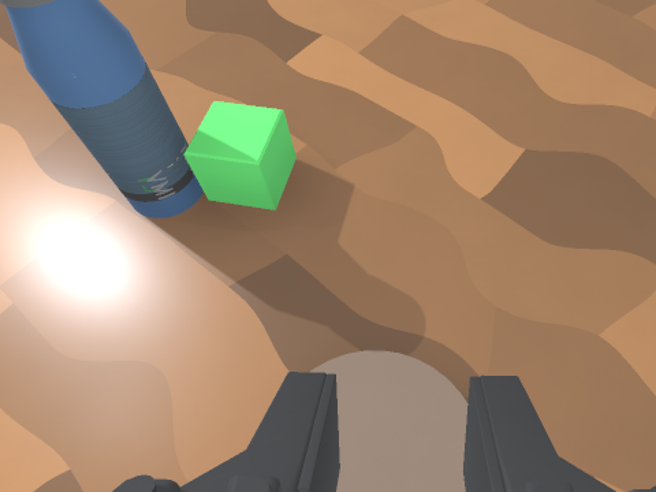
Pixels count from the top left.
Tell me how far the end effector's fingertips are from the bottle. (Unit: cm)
approximately 19.1 centimetres
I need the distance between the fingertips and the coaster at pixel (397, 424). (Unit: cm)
approximately 11.9 centimetres
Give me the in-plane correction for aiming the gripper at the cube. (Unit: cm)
left 8.1 centimetres, up 2.2 centimetres
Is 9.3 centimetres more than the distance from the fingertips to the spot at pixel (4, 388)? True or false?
false
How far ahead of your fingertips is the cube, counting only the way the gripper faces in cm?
approximately 16.5 centimetres
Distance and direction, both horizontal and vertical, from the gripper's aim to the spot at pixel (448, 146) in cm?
right 2.6 centimetres, up 1.6 centimetres
